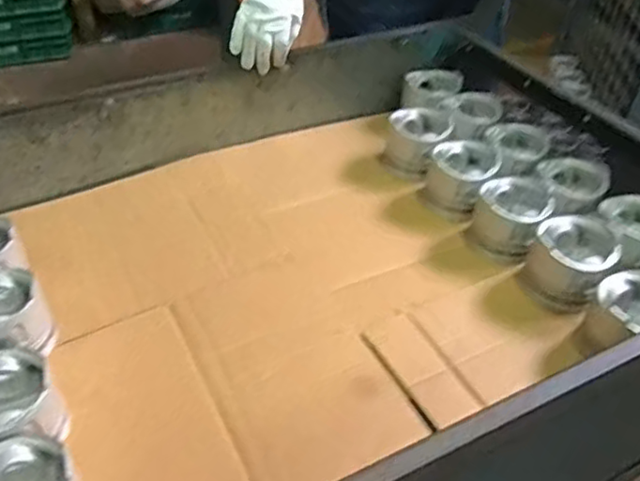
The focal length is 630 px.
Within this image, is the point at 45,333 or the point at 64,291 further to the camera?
the point at 64,291

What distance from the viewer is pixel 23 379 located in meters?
0.686

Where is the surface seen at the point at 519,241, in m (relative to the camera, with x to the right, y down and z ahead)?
(0.279, 0.002, 0.882)

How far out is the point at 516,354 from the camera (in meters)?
0.774

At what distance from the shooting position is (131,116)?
0.990m

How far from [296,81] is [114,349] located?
569 mm

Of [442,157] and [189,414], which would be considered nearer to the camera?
[189,414]

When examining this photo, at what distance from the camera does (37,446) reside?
60.2 centimetres

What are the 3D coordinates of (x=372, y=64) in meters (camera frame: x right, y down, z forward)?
(0.096, -0.324, 1.159)

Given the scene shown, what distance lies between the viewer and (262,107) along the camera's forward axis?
1.102 meters

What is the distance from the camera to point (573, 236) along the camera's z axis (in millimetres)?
851

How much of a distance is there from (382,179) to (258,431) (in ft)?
1.703

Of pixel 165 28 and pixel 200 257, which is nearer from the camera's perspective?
pixel 200 257

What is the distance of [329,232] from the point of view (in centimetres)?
95.1

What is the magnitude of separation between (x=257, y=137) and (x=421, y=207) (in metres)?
0.326

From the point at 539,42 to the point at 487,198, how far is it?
61.84 inches

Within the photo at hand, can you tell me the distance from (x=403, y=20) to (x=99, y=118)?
58.8 cm

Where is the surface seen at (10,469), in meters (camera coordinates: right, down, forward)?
(-0.290, 0.214, 0.591)

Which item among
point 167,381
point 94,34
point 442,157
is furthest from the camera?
point 94,34

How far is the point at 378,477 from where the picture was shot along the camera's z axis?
0.490m

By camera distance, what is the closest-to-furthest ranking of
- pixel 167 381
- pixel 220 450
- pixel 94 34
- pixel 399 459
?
pixel 399 459 → pixel 220 450 → pixel 167 381 → pixel 94 34

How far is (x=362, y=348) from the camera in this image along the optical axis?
77.2cm

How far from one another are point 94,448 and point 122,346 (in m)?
0.144
